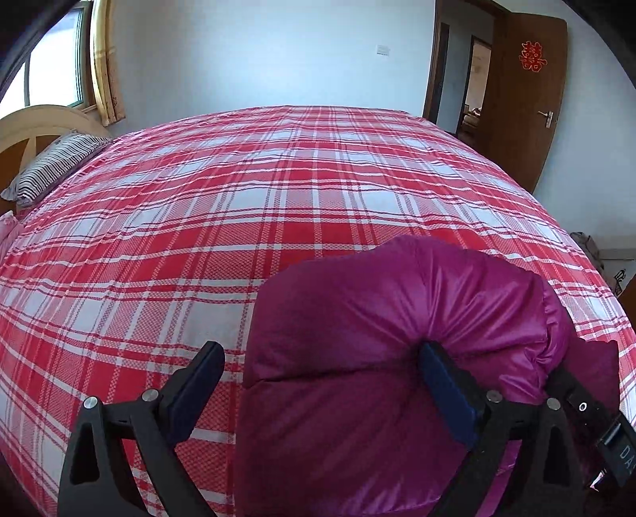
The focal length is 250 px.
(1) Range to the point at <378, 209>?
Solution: About 27.9 centimeters.
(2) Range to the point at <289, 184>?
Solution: About 30.9 centimeters.
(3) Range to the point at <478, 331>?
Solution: About 11.3 centimeters.
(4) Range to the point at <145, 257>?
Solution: About 22.1 centimeters.
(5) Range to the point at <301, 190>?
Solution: About 29.8 centimeters.
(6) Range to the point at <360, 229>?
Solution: About 25.3 centimeters.
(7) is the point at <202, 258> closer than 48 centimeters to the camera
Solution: Yes.
